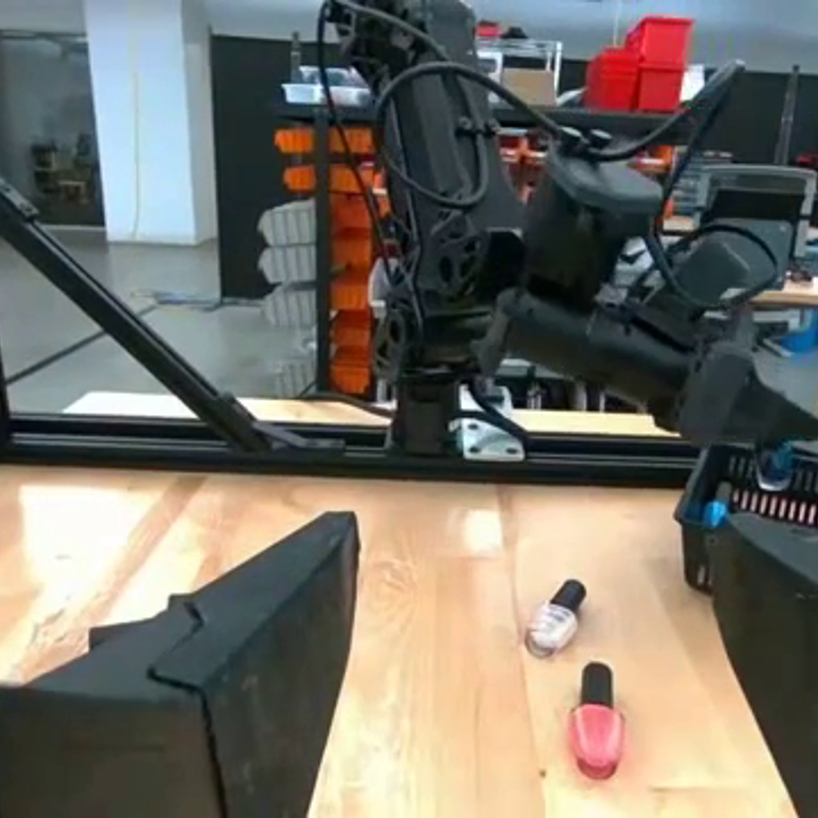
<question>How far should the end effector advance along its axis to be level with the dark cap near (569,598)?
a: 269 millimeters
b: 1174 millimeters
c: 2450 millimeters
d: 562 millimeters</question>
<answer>a</answer>
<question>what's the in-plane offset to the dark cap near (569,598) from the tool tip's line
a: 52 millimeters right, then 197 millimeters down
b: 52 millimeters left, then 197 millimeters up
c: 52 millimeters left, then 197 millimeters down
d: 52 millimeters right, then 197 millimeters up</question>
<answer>a</answer>
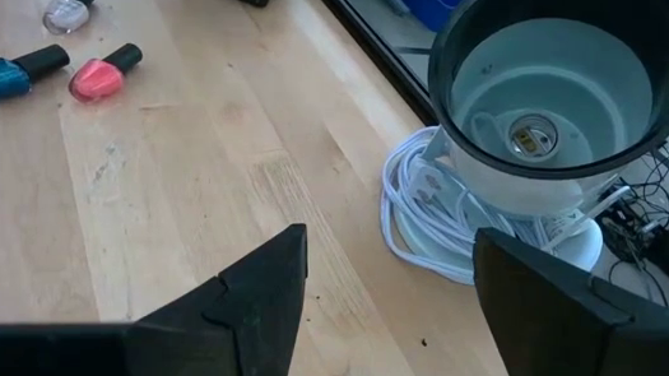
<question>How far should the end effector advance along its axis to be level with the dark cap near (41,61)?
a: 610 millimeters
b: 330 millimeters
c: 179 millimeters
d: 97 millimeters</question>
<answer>c</answer>
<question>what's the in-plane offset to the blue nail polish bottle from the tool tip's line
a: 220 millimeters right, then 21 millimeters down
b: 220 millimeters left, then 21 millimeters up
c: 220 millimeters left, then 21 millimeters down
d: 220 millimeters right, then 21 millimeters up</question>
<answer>b</answer>
